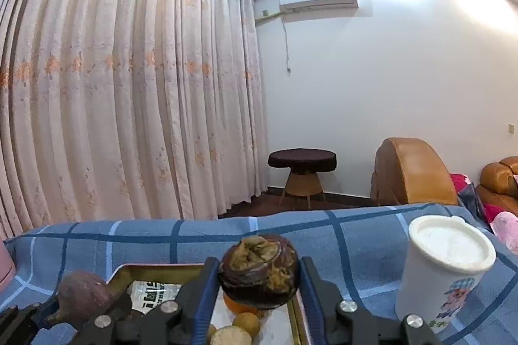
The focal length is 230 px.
If you stood in front of the camera facing into its lens, which hand would be on the side of the white cup: left or right? Left.
With x increasing rightward in the image, would sorting the list [the white cup, the wrinkled dark fruit at [258, 274]] by descending x leave it unchanged? Yes.
